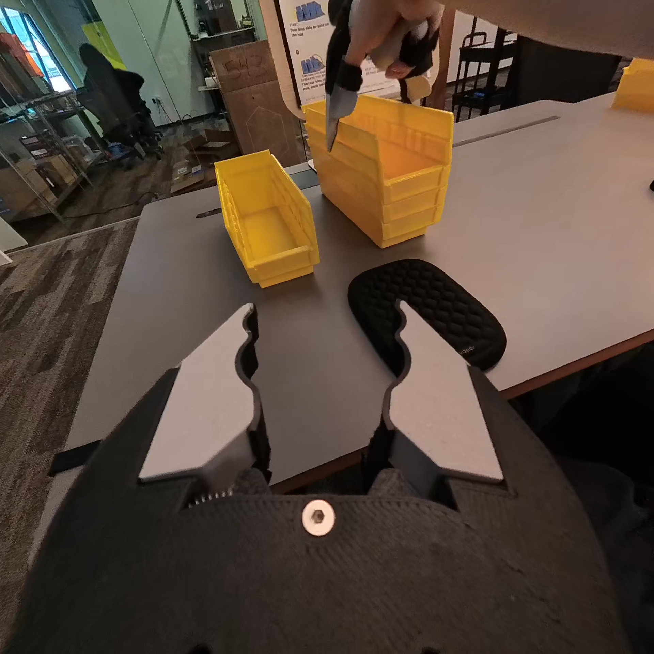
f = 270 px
The camera sees point (x=222, y=124) at a depth of 4.35 m.
Between point (x=87, y=168) and point (x=637, y=172), the one that comes first in depth is point (x=637, y=172).
Point (x=26, y=203) is at a depth of 2.63 m.
Of point (x=223, y=41) and point (x=53, y=153), the one in front from the camera's view is point (x=53, y=153).
The camera sees point (x=625, y=227) at a depth of 0.38 m.
The distance separating point (x=222, y=124) and point (x=26, y=203) is roughly 2.93 m.
